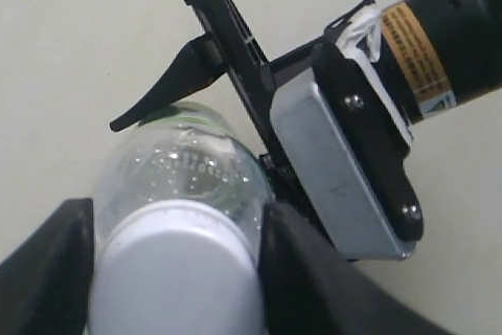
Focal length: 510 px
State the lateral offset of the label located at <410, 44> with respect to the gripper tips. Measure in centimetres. Estimate: 10.5 cm right.
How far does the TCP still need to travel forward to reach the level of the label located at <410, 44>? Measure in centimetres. Looks like 13.1 cm.
